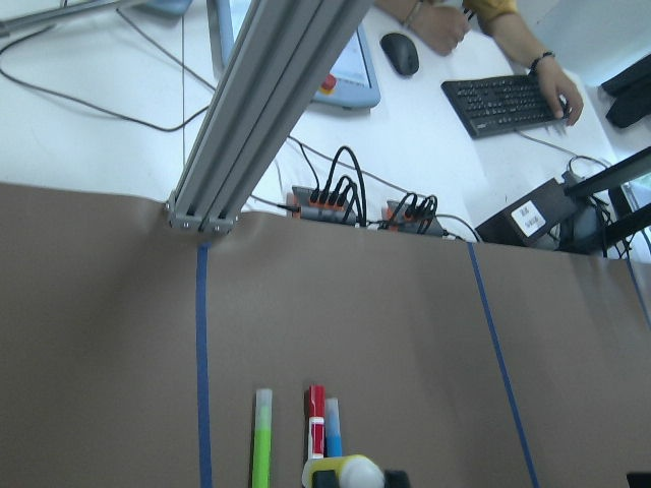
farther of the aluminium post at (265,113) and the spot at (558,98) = The spot at (558,98).
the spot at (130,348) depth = 16.7 in.
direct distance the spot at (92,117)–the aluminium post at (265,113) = 15.0 in.
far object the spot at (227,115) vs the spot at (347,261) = The spot at (347,261).
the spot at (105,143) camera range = 24.4 in.
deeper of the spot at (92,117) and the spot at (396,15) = The spot at (396,15).
